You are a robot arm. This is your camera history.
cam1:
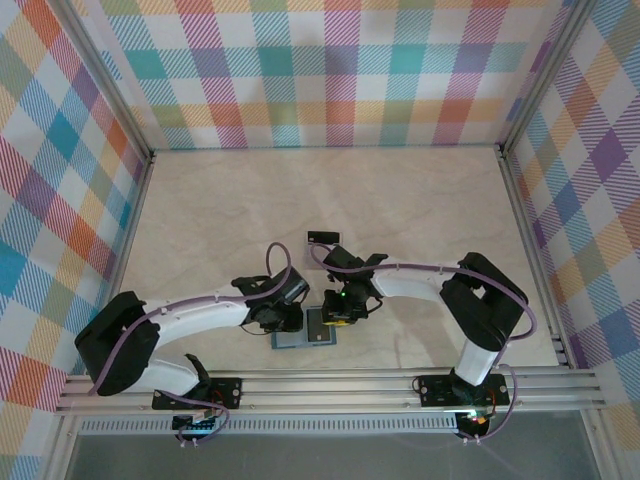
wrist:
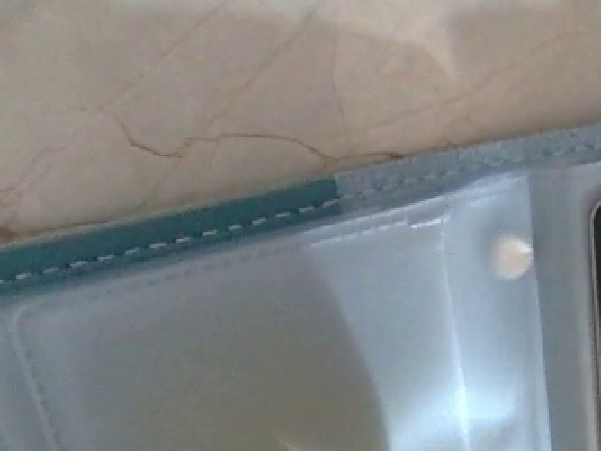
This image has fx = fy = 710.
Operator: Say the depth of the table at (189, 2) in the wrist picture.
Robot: 8.8 cm.
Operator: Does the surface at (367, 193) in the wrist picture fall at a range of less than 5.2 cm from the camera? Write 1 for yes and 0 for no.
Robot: 0
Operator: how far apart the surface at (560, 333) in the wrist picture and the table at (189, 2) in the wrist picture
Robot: 6.7 cm.
